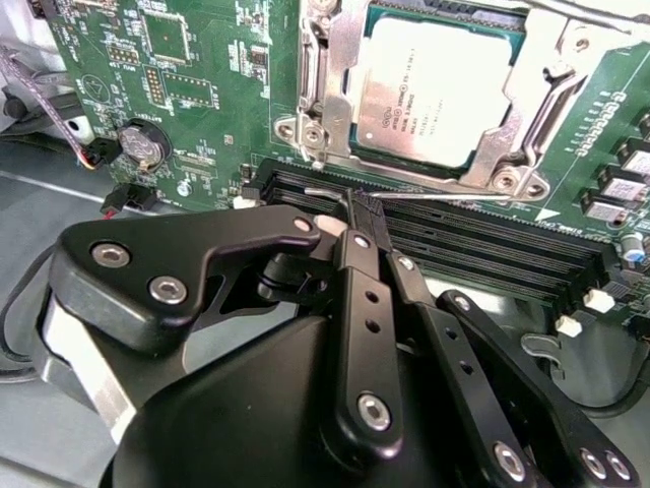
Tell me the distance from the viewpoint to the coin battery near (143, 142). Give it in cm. 17.3 cm.
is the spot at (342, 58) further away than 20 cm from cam No.
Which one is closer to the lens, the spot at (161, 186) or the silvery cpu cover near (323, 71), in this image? The silvery cpu cover near (323, 71).
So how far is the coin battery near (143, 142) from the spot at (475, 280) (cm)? 15.8 cm.
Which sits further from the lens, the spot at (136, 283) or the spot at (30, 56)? The spot at (30, 56).
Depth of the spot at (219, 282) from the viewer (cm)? 9.8 cm.
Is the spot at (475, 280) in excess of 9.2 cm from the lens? Yes.
